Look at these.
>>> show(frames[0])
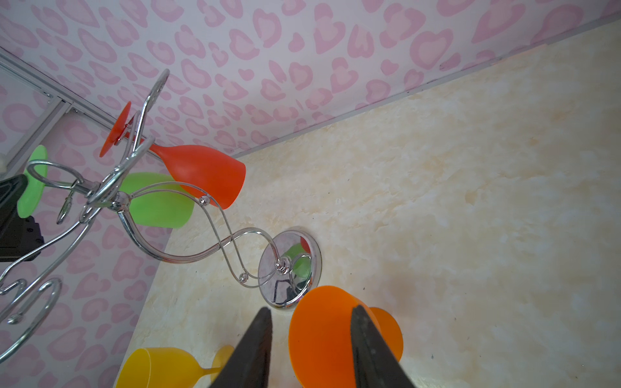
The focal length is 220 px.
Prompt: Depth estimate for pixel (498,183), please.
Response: 12.6 in.

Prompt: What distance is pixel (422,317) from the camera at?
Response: Approximately 11.8 in.

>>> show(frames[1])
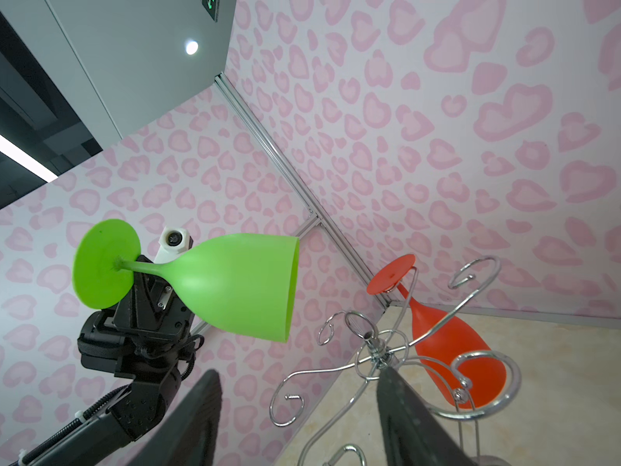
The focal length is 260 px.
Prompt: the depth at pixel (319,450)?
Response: It's 25.0 in away.

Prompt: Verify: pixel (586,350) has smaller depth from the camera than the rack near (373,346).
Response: No

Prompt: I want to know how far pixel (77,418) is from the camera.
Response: Roughly 13.6 in.

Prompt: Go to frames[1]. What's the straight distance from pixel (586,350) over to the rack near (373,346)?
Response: roughly 17.6 in

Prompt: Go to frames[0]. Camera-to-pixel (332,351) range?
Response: Estimated at 7.7 in.

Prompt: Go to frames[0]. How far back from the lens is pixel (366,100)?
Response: It's about 21.3 in away.

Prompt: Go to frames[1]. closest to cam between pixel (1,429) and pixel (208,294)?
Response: Pixel (208,294) is closer to the camera.

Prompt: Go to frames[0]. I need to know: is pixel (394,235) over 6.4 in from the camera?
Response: Yes

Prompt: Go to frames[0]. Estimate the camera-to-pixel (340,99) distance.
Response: The camera is 21.4 in from pixel (340,99).

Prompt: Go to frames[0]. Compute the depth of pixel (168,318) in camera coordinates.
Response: I'd estimate 23.1 in.

